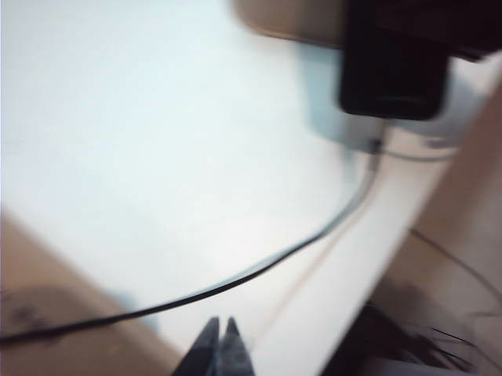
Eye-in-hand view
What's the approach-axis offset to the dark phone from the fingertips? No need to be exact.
Approx. 215 millimetres
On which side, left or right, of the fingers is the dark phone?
Right
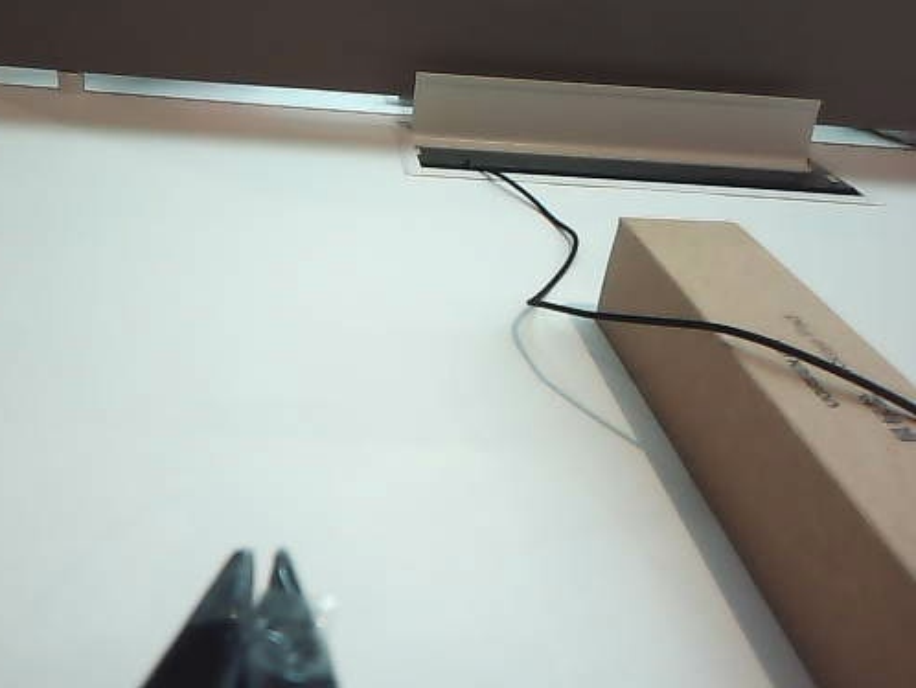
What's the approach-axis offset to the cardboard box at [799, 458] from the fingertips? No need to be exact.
Approx. 158 millimetres
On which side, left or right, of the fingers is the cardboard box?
Right
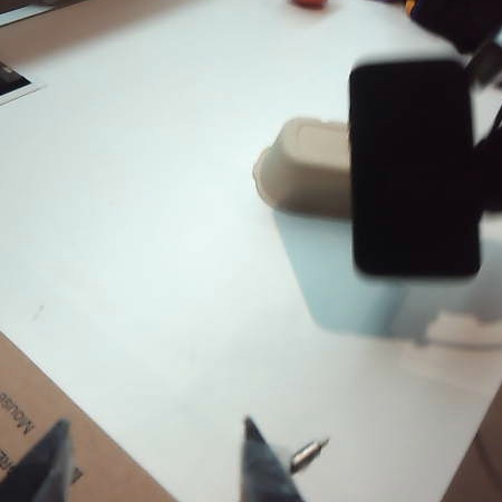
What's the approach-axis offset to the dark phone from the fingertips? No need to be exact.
Approx. 251 millimetres
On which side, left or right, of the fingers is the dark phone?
Right
